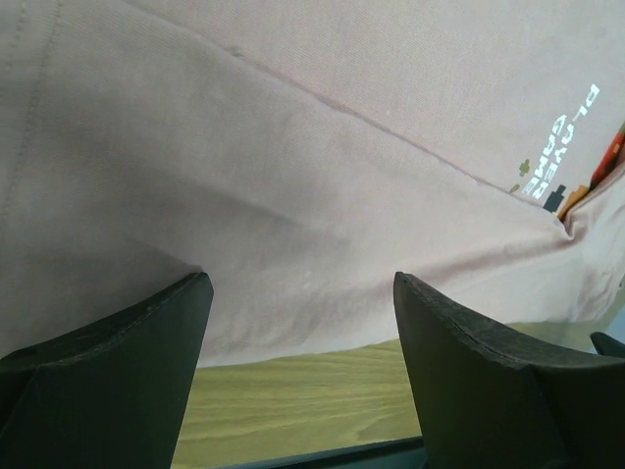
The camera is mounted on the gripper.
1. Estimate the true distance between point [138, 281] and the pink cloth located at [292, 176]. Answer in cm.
6.9 centimetres
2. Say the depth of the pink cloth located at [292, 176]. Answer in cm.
I'd estimate 15.3 centimetres.
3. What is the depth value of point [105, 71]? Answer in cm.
Roughly 10.4 centimetres from the viewpoint.
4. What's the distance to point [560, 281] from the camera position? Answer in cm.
Maybe 38.7 centimetres.
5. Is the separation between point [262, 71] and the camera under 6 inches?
Yes
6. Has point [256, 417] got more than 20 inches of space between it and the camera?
No
